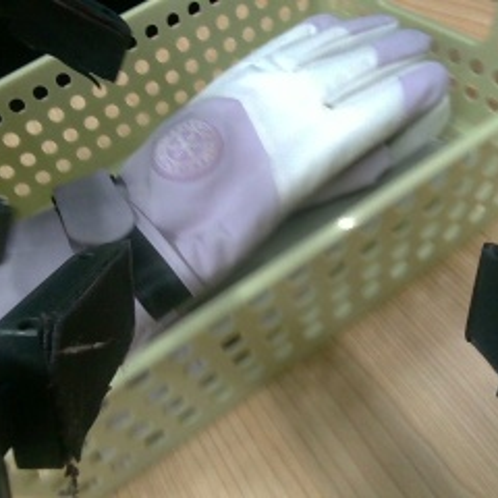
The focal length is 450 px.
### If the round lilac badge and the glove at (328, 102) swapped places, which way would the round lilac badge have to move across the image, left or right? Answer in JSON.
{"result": "right"}

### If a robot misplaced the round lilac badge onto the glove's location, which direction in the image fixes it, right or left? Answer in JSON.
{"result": "left"}

